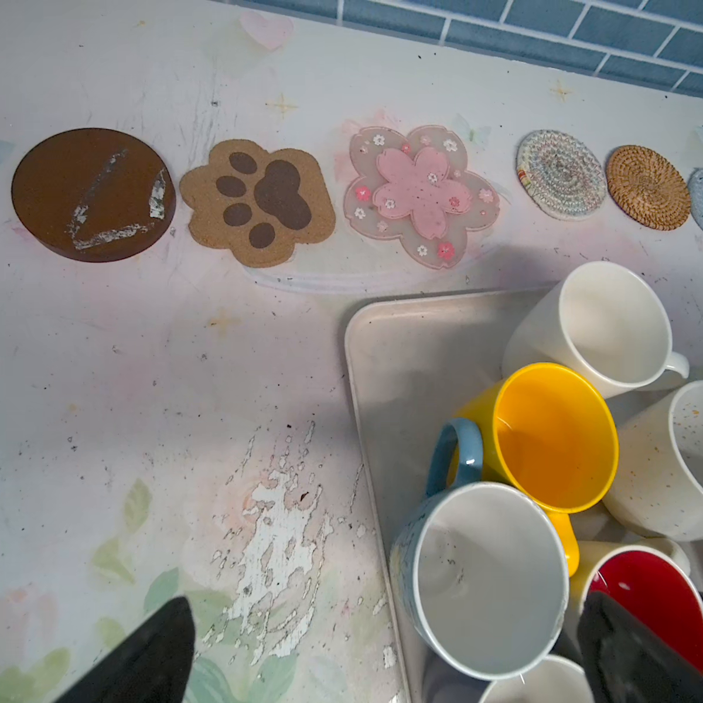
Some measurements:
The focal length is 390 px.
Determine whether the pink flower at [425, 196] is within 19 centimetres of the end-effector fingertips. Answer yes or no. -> No
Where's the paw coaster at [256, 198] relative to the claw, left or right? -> With the gripper as reference, the paw coaster at [256, 198] sits to the left.
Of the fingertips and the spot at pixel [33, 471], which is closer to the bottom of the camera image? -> The fingertips are closer to the bottom edge than the spot at pixel [33, 471].
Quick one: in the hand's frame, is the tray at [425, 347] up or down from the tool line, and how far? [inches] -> The TCP, moving up or down in the gripper frame to center on the tray at [425, 347], needs to go 1.6 inches down.
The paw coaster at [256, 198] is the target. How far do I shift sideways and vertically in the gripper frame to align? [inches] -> To center the paw coaster at [256, 198] on the tool axis, the gripper moves 4.2 inches left and 2.6 inches up.
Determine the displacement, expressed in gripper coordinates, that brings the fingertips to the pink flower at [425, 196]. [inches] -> The fingertips will meet the pink flower at [425, 196] after a gripper-frame move of 1.6 inches right, 2.5 inches up and 13.8 inches forward.
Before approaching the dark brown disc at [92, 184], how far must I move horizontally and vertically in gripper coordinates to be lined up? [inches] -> To line the gripper up with the dark brown disc at [92, 184] in its own frame, it should move 8.8 inches left and 3.1 inches up.
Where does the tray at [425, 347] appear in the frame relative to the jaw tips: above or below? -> The tray at [425, 347] appears above the jaw tips in the frame.
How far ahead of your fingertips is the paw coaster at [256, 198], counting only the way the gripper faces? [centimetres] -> The approach depth from the fingertips to the paw coaster at [256, 198] is about 30.5 centimetres.
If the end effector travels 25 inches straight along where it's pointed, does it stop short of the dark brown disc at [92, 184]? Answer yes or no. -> No
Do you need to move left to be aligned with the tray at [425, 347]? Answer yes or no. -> No
